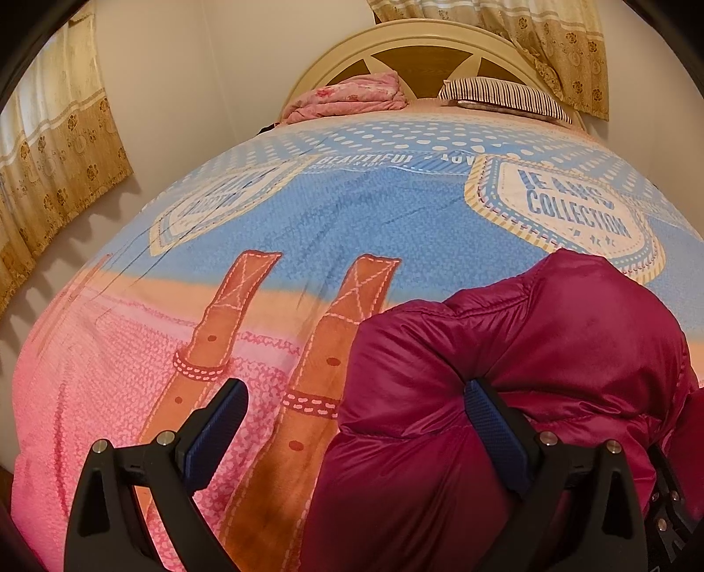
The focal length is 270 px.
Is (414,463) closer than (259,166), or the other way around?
(414,463)

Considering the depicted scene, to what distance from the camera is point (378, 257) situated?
22.2cm

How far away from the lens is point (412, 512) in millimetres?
73

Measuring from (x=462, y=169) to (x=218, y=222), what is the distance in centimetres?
35.2

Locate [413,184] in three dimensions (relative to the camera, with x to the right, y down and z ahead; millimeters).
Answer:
(73, -148, 310)

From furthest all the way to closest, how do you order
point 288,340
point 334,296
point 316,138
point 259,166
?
point 316,138 > point 259,166 > point 334,296 > point 288,340

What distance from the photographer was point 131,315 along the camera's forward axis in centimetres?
22.5

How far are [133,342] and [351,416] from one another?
0.766ft

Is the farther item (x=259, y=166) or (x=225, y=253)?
(x=259, y=166)

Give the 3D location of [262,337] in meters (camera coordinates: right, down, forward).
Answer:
(-0.064, 0.023, 0.180)

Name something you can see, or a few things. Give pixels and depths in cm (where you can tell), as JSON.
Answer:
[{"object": "bedspread", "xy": [308, 220], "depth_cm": 27.9}, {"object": "striped pillow", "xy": [506, 95], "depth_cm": 78.6}, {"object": "folded pink blanket", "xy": [352, 97], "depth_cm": 93.0}, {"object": "headboard", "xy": [423, 49]}, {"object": "puffy maroon jacket", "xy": [550, 352], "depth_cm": 8.0}]

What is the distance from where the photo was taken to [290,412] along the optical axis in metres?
0.14

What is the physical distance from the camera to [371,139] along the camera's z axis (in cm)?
51.8

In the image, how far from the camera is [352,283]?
20.5 cm

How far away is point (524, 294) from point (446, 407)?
0.06 meters

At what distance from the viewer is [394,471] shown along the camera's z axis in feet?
0.28

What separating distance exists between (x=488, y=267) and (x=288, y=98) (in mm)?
1829

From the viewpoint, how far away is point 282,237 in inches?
10.42
